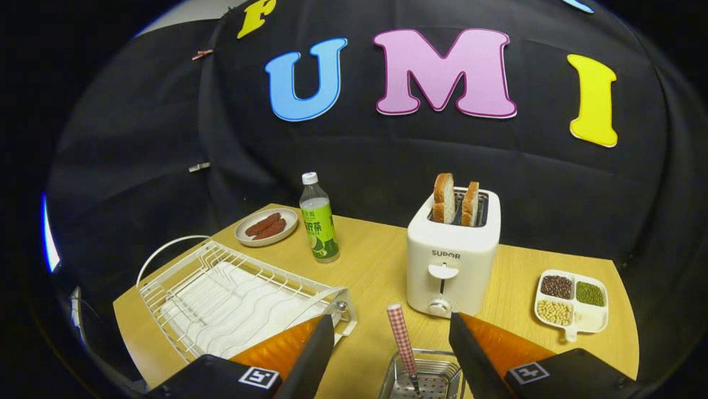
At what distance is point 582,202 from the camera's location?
1.310ft

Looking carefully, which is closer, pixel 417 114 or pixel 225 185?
pixel 417 114

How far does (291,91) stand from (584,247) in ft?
3.445

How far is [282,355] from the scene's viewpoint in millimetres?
84

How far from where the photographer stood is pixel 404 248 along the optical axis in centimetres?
50.7

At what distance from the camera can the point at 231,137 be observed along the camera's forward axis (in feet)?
3.020

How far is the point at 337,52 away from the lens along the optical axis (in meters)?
0.551

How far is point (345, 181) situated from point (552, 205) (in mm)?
596

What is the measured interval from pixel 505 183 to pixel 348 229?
0.432m

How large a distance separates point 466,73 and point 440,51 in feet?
0.299

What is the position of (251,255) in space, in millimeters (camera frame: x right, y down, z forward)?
(-269, 155, 553)

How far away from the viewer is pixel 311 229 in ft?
1.511

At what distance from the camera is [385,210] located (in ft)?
2.274

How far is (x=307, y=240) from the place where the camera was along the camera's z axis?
1.974 feet

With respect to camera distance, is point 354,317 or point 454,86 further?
point 454,86

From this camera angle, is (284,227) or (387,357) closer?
(387,357)

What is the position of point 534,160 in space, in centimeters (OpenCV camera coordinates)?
(42.2, -12.5, 44.2)

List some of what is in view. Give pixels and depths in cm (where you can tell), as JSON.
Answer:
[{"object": "checked-handle spoon", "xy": [404, 350], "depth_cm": 16.7}, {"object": "white toaster", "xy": [452, 259], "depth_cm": 24.8}, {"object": "wooden table", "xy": [372, 274], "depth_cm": 43.6}, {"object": "white wire dish rack", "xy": [234, 299]}, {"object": "small metal basket", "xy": [423, 388], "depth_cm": 18.4}, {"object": "green-labelled bottle", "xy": [319, 219], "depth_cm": 45.0}]
